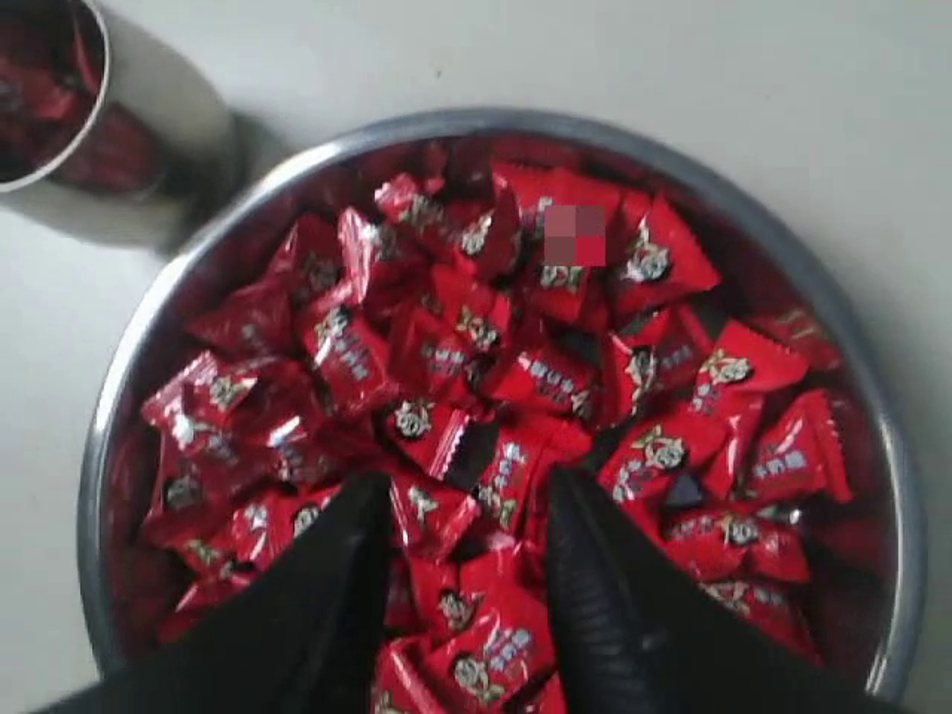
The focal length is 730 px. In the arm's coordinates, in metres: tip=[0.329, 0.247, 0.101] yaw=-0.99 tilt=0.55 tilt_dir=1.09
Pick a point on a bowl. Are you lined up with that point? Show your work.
Bowl: at (119, 432)
Where the gripper would land: (567, 469)
Error right in the picture ≈ -0.133 m
Error up in the picture ≈ 0.010 m
Picture right, in the arm's axes = (cos(yaw), sin(yaw)) = (cos(-0.99), sin(-0.99)) = (0.549, -0.836)
Picture up, in the arm's axes = (-sin(yaw), cos(yaw)) = (0.836, 0.549)
Move = error right × picture right + error up × picture up = -0.133 × (0.549, -0.836) + 0.010 × (0.836, 0.549) = (-0.065, 0.117) m
Target = tip + move = (0.329, 0.247) + (-0.065, 0.117) = (0.264, 0.364) m
Distance to move = √((-0.065)² + 0.117²) = 0.134 m
Lined up (within 0.02 m)? 0.134 ≥ 0.02, so no
